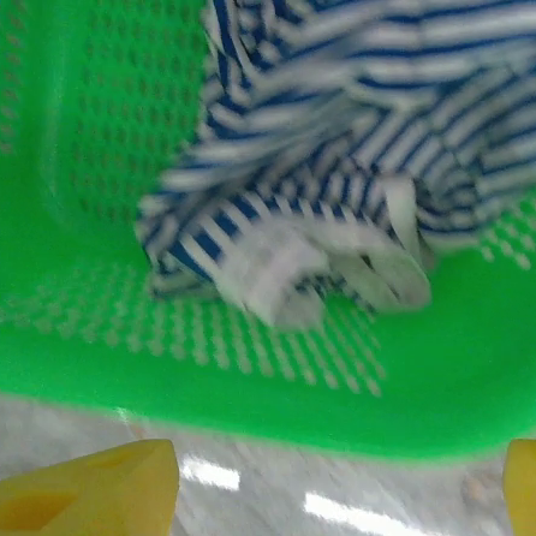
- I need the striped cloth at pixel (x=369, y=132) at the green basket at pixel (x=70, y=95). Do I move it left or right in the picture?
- left
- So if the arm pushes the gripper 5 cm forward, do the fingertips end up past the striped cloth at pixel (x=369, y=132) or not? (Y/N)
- N
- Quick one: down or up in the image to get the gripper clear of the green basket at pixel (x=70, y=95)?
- down
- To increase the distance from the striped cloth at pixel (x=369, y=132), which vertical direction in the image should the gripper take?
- down
